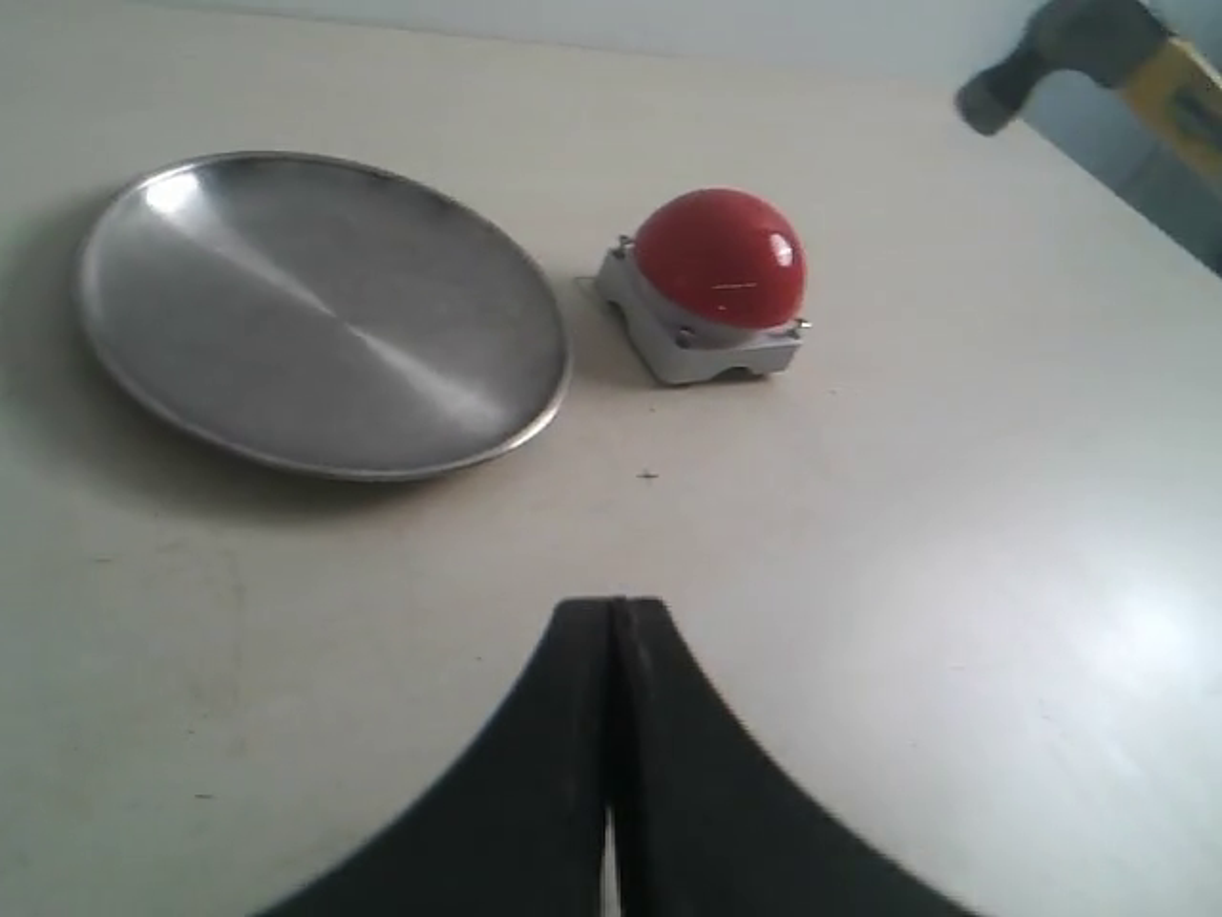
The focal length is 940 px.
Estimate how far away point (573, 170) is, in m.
0.541
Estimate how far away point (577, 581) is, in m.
0.329
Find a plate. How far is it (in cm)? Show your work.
Position in the image: (316, 316)
Edge pixels: (78, 265), (567, 368)
Size in pixels = √((567 - 78)² + (368 - 265)²) = 500 px
Actual size ≈ 18.0 cm
Depth = focal length · actual size / size in pixels = 940 · 18.0 / 500 = 33.8 cm
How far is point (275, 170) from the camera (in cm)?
41.6
